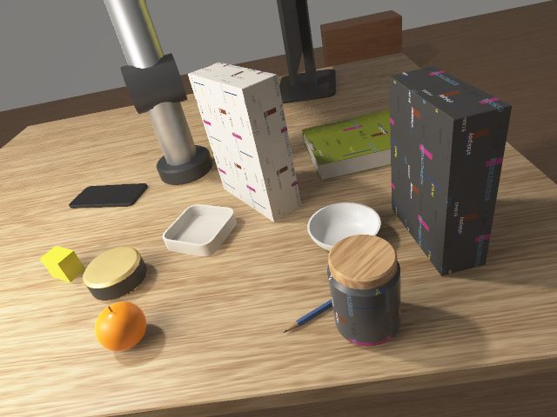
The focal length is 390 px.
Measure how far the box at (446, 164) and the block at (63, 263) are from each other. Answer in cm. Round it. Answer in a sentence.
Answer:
The box at (446, 164) and the block at (63, 263) sit about 56 centimeters from each other.
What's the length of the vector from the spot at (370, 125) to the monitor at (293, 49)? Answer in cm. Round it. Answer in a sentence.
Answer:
distance from the spot at (370, 125) to the monitor at (293, 49) is roughly 27 centimeters
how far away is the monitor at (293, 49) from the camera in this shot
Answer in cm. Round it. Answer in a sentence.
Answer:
The distance between the lens and the monitor at (293, 49) is 89 centimeters.
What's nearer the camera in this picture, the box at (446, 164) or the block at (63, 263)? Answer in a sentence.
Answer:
Comparing the box at (446, 164) and the block at (63, 263), the smaller distance from the camera belongs to the box.
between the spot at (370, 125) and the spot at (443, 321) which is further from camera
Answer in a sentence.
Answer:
Comparing how far the spot at (370, 125) and the spot at (443, 321) are from the camera, the farther is the spot at (370, 125).
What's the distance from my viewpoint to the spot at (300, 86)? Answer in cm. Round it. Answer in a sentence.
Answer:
In camera coordinates, the spot at (300, 86) has a depth of 113 centimeters.
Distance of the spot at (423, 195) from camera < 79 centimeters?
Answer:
yes
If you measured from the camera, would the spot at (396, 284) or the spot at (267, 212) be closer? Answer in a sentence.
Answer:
In the comparison between the spot at (396, 284) and the spot at (267, 212), the closer to the camera is the spot at (396, 284).
